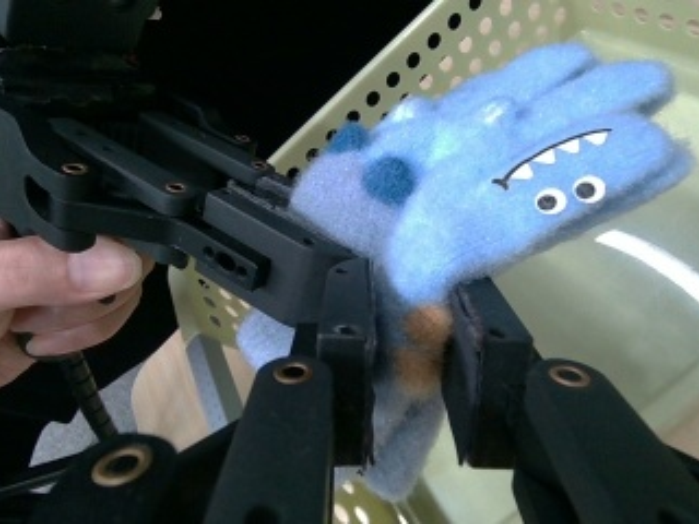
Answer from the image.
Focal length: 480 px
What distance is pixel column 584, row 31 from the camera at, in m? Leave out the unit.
0.284
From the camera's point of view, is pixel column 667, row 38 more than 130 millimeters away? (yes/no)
Yes.
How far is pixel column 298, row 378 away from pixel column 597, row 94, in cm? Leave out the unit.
8.0
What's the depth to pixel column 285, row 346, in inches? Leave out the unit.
4.2
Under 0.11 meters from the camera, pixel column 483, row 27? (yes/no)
No.
